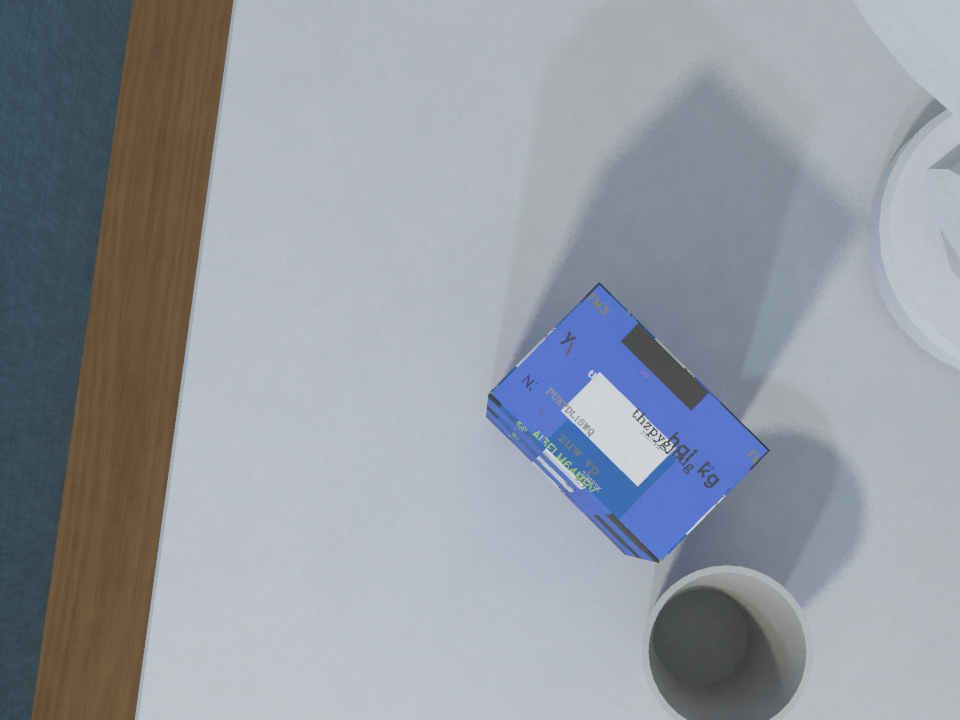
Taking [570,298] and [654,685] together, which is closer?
[654,685]

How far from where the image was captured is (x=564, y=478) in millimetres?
868

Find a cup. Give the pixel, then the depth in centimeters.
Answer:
[727,647], 98.2 centimeters

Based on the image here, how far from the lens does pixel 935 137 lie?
970 millimetres

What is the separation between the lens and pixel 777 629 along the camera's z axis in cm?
92.3

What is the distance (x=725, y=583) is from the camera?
36.77 inches

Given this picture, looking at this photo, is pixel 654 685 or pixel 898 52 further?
pixel 654 685

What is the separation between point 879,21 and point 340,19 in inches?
13.22

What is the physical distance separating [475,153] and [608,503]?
0.259 meters

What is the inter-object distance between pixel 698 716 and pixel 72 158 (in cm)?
85.2

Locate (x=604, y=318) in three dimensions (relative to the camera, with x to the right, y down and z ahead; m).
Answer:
(0.049, -0.016, 0.812)

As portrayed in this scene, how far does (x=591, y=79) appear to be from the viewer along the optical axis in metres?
1.008

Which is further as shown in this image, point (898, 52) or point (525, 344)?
point (525, 344)

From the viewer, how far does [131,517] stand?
1.700m

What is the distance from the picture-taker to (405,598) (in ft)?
3.240

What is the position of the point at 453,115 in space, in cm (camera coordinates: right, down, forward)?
(-1.3, -12.0, 100.6)

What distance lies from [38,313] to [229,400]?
0.574 m

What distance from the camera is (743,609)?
97.3 cm
